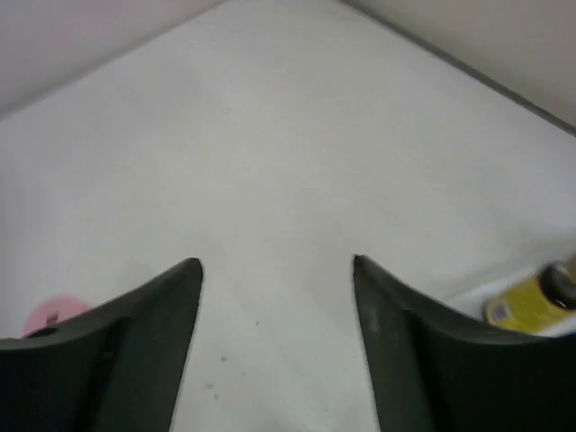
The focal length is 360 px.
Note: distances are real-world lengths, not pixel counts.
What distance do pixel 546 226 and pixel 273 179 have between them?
0.31 metres

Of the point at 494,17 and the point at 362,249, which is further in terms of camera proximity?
the point at 494,17

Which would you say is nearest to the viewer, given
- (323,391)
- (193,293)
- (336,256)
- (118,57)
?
(193,293)

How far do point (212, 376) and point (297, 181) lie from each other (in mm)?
237

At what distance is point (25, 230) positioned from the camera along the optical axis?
44.5 cm

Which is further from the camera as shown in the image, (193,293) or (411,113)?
(411,113)

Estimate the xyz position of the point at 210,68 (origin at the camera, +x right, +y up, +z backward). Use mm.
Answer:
(-127, 239, -566)

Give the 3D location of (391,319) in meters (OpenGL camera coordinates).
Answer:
(0.026, -0.026, -0.092)

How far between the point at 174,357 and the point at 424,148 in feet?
1.36

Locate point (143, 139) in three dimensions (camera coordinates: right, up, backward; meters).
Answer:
(-0.208, 0.113, -0.504)

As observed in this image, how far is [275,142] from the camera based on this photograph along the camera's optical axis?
0.48 metres

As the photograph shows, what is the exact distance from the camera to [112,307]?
0.303 feet

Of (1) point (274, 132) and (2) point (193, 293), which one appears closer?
(2) point (193, 293)

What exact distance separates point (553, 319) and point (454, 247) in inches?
5.10

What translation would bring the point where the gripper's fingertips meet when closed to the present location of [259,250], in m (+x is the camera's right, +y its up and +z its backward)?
(-0.029, -0.017, -0.251)

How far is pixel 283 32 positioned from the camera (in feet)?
1.95

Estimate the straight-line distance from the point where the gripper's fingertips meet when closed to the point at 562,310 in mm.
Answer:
224

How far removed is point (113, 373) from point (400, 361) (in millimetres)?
65

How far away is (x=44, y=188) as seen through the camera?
477mm

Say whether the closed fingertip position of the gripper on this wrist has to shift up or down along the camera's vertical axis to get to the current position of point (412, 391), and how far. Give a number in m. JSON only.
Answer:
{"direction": "down", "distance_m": 0.018}

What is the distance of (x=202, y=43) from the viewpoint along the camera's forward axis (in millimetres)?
603

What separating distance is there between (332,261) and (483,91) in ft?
1.08

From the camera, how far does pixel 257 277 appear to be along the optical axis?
15.14 inches

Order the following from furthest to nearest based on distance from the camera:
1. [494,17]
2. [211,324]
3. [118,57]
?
[118,57] → [494,17] → [211,324]

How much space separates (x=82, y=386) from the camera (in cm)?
6.4

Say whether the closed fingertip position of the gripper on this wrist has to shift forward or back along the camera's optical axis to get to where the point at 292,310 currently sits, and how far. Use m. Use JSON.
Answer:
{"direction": "forward", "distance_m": 0.214}

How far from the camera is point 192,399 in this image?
331mm
